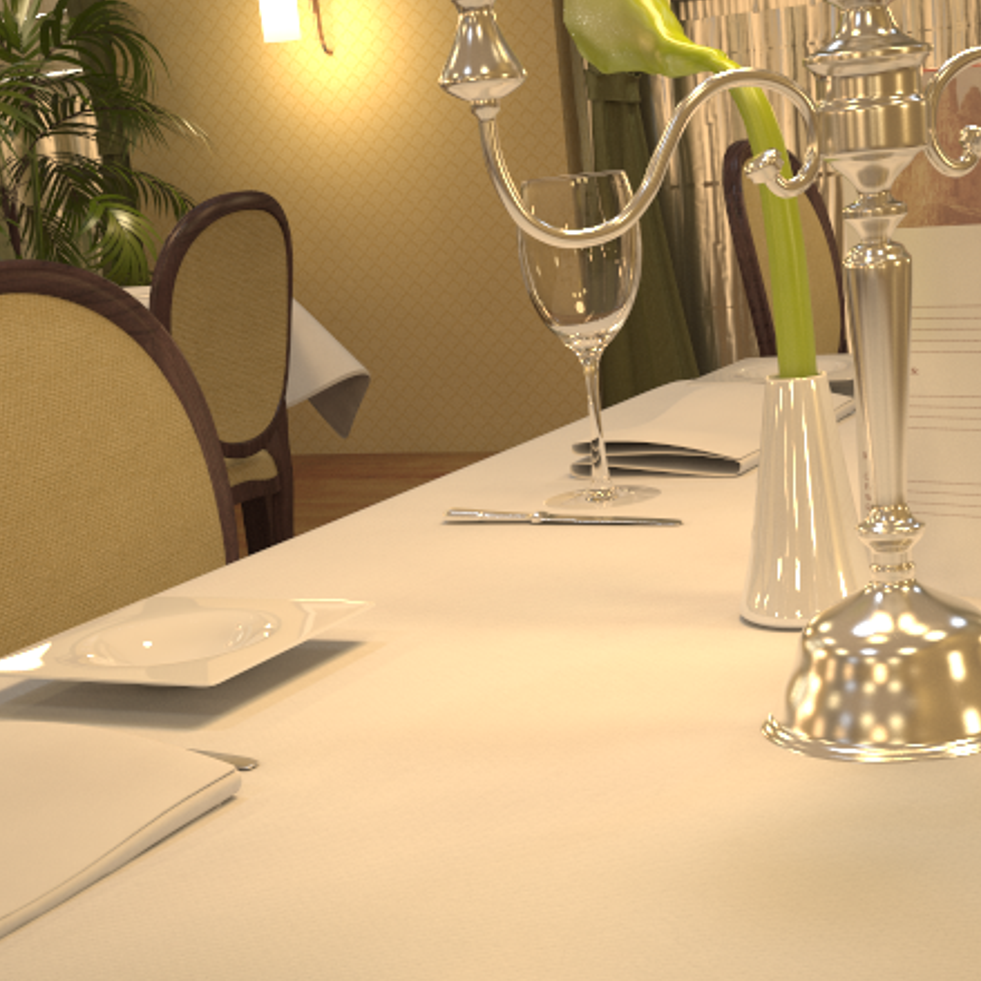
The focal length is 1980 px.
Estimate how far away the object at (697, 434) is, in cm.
161.3
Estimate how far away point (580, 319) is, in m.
1.37
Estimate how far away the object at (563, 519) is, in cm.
137.5
